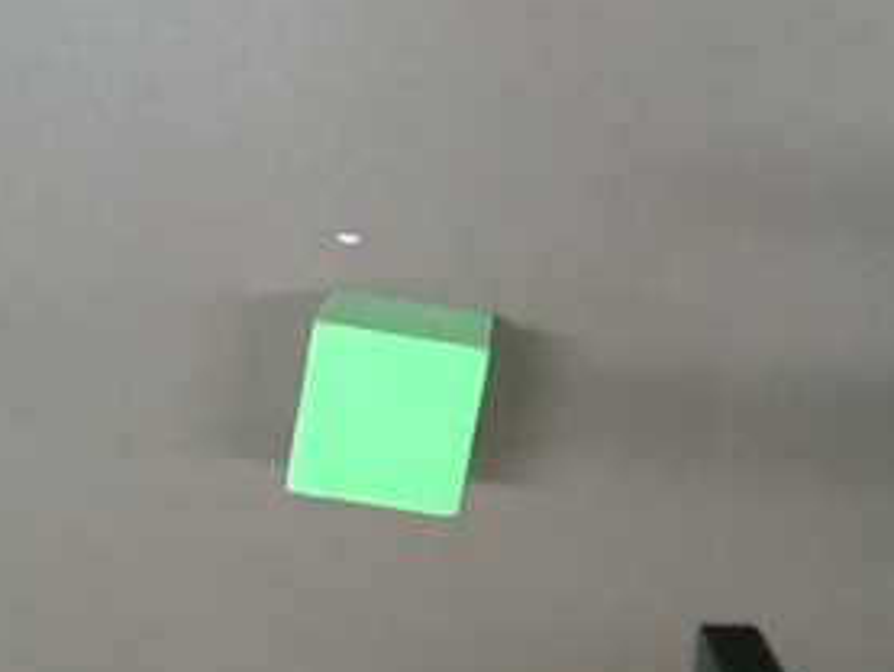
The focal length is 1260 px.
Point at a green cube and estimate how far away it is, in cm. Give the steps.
Pixel: (392, 405)
Opposite edges: (303, 387), (480, 419)
Size in the image = √((480 − 303)² + (419 − 387)²) = 180 px
Real size ≈ 6.0 cm
Depth = focal length × real size / size in the image = 1260 × 6.0 / 180 = 42.0 cm
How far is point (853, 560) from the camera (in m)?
0.47
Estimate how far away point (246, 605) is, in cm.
49.5
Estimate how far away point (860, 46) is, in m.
0.45
